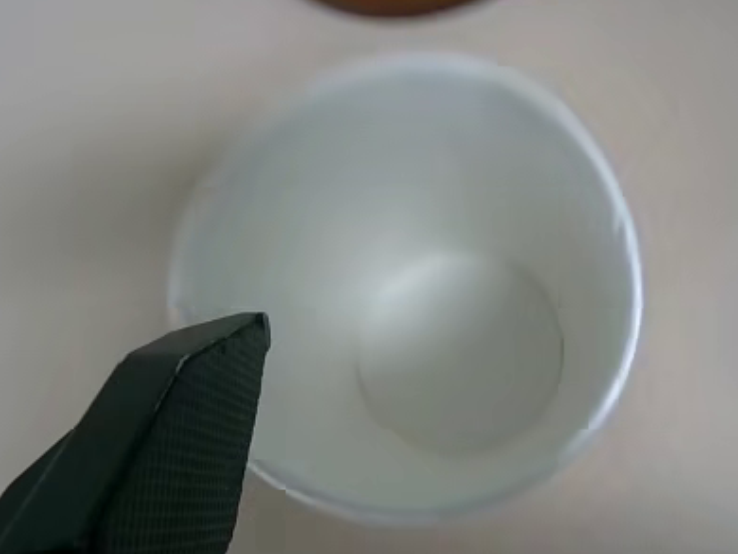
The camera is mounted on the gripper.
pixel 82,502 depth value (cm)	6.2
camera depth of the cup located at 417,297 (cm)	20.1
